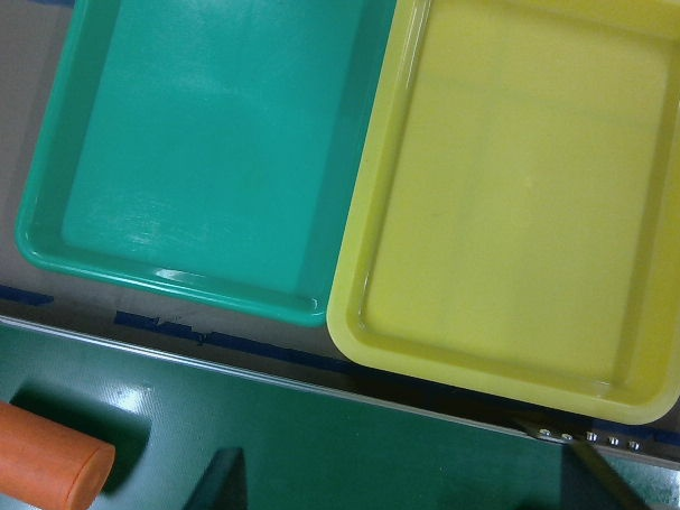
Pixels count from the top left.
gripper advance needed to reach the plain orange cylinder at [56, 467]:
5.3 inches
pre-approach gripper alignment for the plain orange cylinder at [56, 467]:
left 7.5 inches, down 2.9 inches
